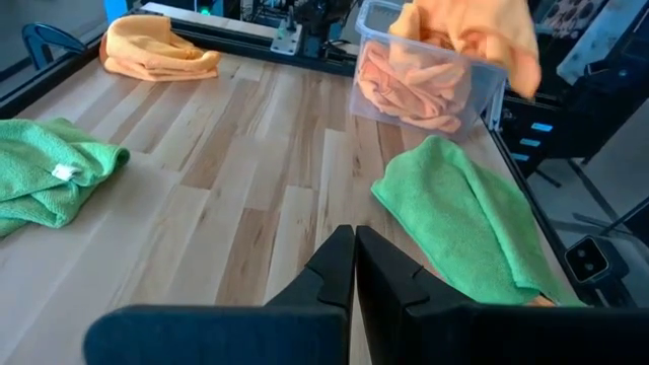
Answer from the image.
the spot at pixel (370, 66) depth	0.520 m.
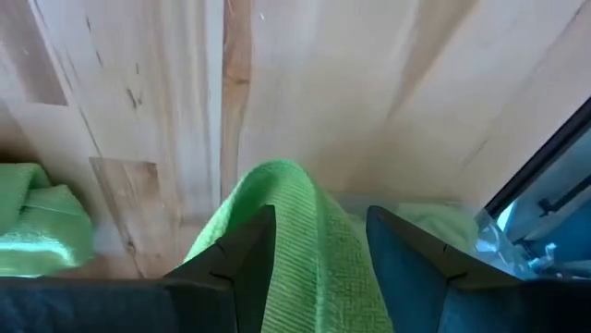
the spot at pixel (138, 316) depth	0.035 m.
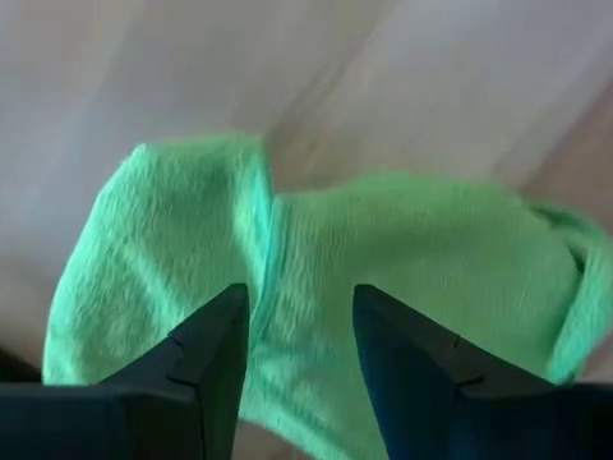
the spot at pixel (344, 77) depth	0.148 m.
